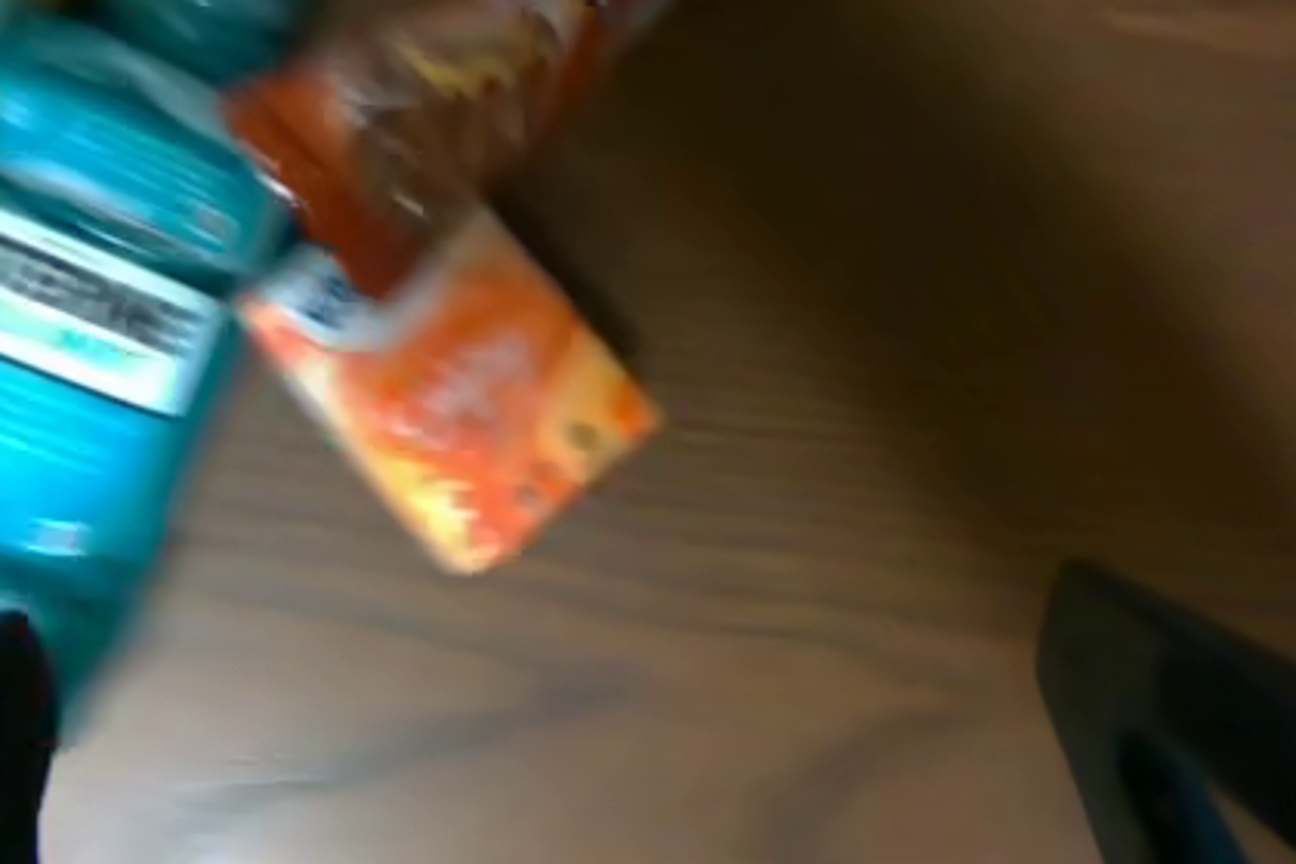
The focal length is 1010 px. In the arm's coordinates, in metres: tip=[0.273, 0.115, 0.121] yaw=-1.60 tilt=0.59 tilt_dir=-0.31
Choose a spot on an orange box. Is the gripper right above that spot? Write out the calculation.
Orange box: at (458, 390)
Going straight down, the gripper lands at: (406, 543)
Offset right in the image ≈ 0.008 m
Offset up in the image ≈ 0.033 m
Image right, in the arm's axes = (cos(yaw), sin(yaw)) = (cos(-1.60), sin(-1.60)) = (-0.029, -1.000)
Image up, in the arm's axes = (-sin(yaw), cos(yaw)) = (1.000, -0.029)
Move = offset right × image right + offset up × image up = 0.008 × (-0.029, -1.000) + 0.033 × (1.000, -0.029) = (0.033, -0.009) m
New position = tip + move = (0.273, 0.115) + (0.033, -0.009) = (0.306, 0.106) m
Length of the move = √(0.033² + (-0.009)²) = 0.034 m
Lined up (within 0.02 m)? 0.034 ≥ 0.02, so no
